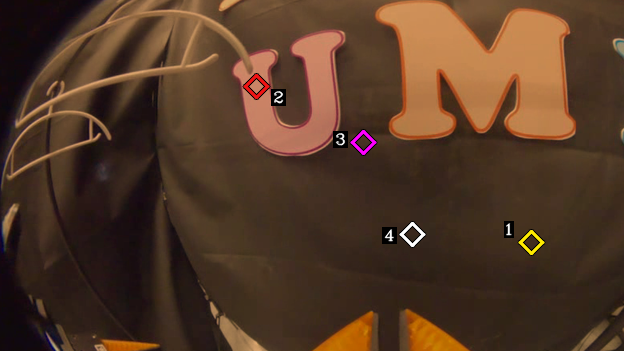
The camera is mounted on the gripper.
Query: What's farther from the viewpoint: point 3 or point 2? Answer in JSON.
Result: {"value": "point 2"}
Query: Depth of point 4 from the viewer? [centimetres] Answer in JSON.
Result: {"value_cm": 48.0}
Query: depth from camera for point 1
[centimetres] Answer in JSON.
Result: {"value_cm": 36.2}
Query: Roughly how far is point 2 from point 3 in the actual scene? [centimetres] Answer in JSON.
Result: {"value_cm": 29.1}
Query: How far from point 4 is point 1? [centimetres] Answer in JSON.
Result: {"value_cm": 26.4}
